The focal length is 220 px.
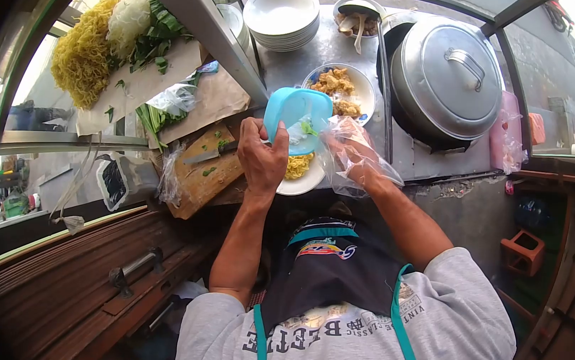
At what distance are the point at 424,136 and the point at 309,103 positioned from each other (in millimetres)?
336

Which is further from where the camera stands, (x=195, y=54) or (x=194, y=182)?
(x=194, y=182)

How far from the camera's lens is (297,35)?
43.0cm

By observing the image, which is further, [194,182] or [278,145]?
[194,182]

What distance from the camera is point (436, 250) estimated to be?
30.1cm

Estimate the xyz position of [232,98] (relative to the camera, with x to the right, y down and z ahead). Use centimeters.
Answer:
(-13.9, -20.5, 51.4)

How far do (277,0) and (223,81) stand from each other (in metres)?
0.27

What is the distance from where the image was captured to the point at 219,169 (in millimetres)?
548

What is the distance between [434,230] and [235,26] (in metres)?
0.59

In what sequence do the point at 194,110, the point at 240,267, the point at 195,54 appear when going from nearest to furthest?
the point at 195,54
the point at 240,267
the point at 194,110

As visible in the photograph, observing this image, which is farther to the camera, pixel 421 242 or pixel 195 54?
pixel 421 242

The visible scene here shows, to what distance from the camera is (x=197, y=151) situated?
0.55m

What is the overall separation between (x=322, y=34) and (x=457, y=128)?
444mm

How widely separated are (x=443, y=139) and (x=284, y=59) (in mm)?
496

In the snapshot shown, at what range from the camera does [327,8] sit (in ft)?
1.64

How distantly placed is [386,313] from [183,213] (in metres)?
0.54

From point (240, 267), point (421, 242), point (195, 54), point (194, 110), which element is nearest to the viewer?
point (195, 54)

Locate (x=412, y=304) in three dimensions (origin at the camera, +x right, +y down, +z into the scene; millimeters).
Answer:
(142, 145, 194)

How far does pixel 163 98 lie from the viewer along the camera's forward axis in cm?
48.0

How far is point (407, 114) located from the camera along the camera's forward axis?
500 millimetres

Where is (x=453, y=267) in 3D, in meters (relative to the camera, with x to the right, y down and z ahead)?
(0.252, 0.136, 0.246)

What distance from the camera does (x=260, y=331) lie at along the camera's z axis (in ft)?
0.74

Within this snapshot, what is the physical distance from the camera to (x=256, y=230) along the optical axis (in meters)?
0.38
